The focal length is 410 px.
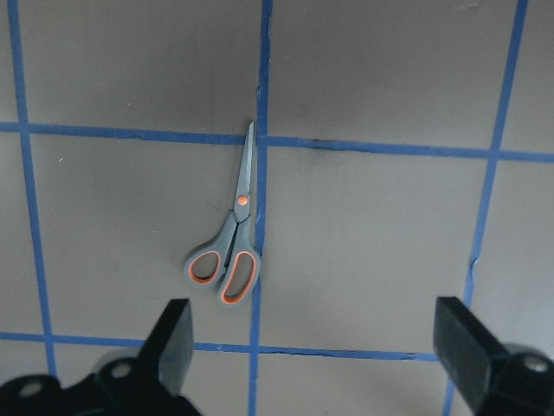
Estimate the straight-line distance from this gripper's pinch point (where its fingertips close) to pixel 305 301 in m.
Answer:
0.312

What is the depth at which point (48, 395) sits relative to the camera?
0.092m

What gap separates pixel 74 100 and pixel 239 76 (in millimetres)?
167

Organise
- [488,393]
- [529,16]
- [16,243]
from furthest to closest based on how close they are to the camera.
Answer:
[16,243], [529,16], [488,393]

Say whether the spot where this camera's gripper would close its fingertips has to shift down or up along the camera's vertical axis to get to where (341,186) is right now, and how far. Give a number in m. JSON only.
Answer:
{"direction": "up", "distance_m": 0.060}

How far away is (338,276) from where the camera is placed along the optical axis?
457mm

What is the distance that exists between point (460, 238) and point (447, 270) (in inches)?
1.55

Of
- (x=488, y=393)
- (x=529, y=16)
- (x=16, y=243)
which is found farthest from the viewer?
(x=16, y=243)

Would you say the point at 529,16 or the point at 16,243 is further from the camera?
the point at 16,243

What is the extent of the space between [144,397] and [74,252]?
1.340ft

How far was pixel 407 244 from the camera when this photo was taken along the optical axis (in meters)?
0.450

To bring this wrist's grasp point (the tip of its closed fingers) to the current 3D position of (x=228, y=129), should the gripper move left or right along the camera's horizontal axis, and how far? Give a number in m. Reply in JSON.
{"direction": "left", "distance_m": 0.069}

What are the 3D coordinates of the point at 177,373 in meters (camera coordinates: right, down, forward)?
(-0.033, 0.052, 0.127)

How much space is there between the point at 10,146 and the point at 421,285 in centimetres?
46.5

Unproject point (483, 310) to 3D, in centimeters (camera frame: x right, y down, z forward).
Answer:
(23.2, 12.1, 47.2)

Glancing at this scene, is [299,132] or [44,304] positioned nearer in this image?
[299,132]

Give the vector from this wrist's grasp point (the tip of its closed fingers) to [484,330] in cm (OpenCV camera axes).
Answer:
(4.7, -0.2, -4.1)

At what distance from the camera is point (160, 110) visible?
410 millimetres

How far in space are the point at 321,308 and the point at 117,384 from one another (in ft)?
1.276

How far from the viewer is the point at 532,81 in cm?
41.1

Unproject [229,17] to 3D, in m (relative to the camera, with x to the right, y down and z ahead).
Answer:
(-0.053, -0.183, 0.391)

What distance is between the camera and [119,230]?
0.438 metres

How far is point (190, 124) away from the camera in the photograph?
1.357 feet

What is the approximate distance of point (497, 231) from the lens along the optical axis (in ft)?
1.474

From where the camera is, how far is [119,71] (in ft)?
1.311

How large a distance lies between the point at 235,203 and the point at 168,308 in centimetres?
30.1
